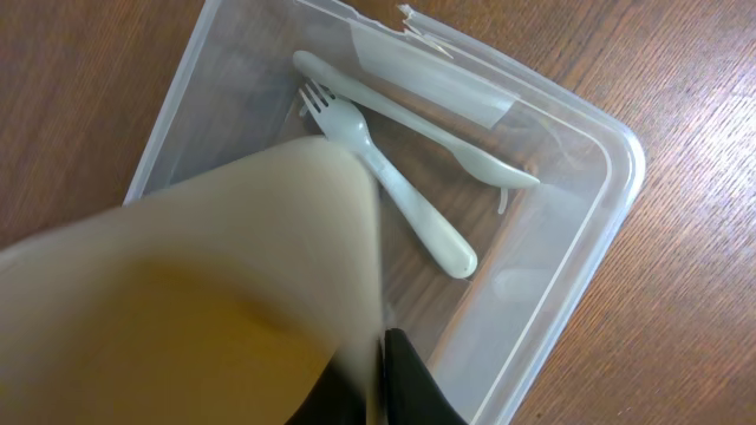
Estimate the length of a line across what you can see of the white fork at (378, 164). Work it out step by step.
Real size ≈ 15.7 cm
Edge pixels: (308, 85), (472, 271)
Size in pixels = √((472 - 308)² + (271 - 85)²) = 248 px
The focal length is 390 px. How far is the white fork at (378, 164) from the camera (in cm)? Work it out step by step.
Distance from the camera = focal length × real size / size in pixels = 390 × 15.7 / 248 = 24.7 cm
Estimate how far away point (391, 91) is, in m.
0.243
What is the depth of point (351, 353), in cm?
7.9
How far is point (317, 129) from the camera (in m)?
0.253
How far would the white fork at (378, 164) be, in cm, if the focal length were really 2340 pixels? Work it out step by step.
Distance from the camera = focal length × real size / size in pixels = 2340 × 15.7 / 248 = 148.1 cm
